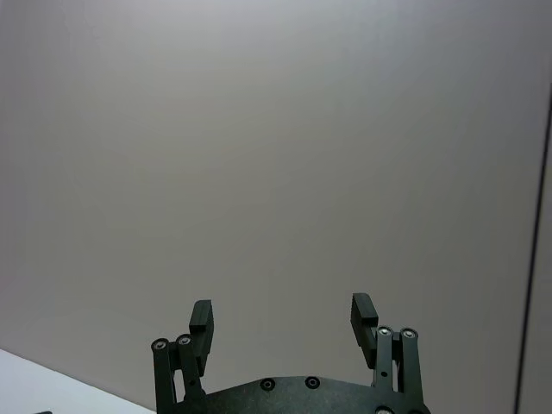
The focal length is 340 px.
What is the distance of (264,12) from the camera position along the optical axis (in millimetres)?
486

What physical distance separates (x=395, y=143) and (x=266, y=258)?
0.221 meters

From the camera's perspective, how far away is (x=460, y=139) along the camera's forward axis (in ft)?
1.279

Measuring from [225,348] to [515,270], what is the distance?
37.0 cm

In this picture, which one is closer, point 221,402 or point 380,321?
point 221,402

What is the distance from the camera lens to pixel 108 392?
515 mm

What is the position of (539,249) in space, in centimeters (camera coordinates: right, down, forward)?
(28.1, 4.5, 35.6)

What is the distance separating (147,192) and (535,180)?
50.6 cm

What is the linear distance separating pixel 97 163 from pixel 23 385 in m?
0.346

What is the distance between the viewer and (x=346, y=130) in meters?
0.437

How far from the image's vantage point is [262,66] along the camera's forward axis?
0.482 m

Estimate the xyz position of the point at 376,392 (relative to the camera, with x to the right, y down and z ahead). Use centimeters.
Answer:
(3.1, 5.6, 10.1)

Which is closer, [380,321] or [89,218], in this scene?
[380,321]

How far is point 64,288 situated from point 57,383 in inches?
5.70

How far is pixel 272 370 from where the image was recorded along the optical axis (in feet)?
1.474

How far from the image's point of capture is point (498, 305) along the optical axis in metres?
0.365

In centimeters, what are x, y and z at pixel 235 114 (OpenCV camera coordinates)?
(-5.5, -13.5, 49.1)

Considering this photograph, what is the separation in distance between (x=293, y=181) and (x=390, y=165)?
124 mm

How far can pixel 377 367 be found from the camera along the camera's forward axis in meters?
0.129

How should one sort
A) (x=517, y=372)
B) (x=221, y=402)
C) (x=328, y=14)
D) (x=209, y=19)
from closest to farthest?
1. (x=221, y=402)
2. (x=517, y=372)
3. (x=328, y=14)
4. (x=209, y=19)

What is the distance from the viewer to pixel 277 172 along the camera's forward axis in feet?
1.526

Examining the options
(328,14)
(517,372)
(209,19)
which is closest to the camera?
(517,372)
